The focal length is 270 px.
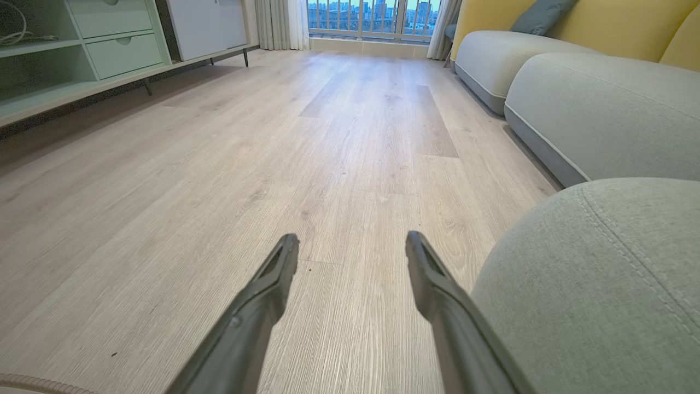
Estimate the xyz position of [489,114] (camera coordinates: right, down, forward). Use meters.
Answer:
(0.793, -0.476, 1.537)

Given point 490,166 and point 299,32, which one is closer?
point 490,166

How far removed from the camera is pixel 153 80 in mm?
1857

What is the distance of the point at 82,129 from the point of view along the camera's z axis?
1184mm

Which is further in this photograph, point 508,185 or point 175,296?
point 508,185

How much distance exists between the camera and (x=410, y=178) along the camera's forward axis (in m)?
0.933

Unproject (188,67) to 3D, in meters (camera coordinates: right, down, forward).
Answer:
(-1.313, -1.066, 2.194)

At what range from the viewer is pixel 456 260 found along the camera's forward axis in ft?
2.059

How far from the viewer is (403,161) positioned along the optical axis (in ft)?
3.384

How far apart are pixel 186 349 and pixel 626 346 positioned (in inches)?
21.50

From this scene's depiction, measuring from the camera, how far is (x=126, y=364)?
421 millimetres

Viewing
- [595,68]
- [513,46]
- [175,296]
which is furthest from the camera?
[513,46]

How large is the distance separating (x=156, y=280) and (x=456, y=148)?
3.595 ft

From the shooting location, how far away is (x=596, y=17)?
4.935 feet

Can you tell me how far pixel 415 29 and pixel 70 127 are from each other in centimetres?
349.8

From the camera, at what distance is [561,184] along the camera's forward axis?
36.11 inches

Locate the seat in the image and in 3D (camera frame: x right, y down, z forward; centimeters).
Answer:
[602,284], at (17.4, 5.9, 18.4)

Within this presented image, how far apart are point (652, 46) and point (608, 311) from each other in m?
1.705
